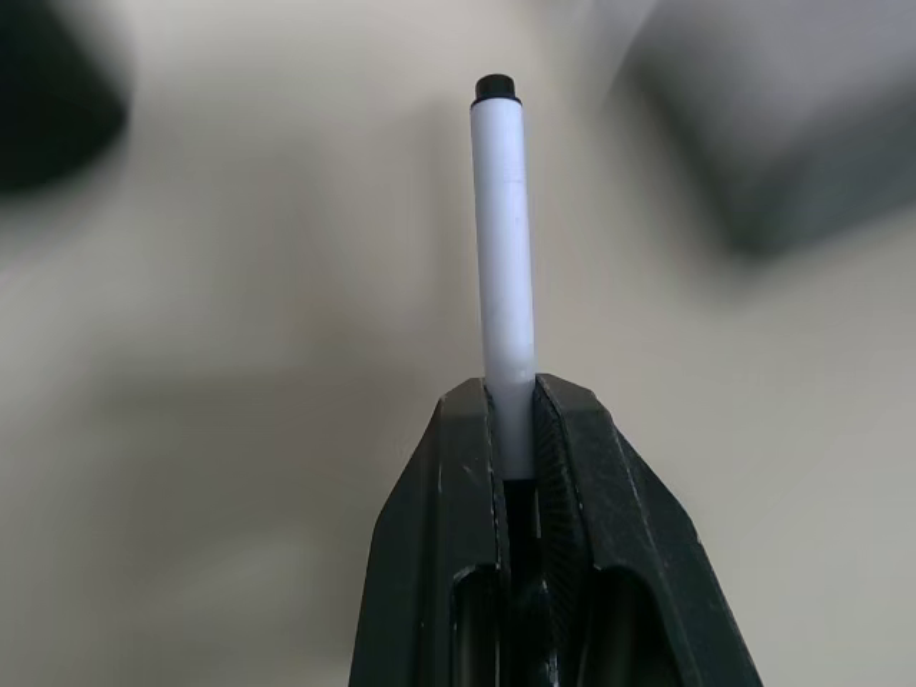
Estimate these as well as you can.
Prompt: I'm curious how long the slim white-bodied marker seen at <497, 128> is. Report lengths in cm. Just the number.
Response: 6.5

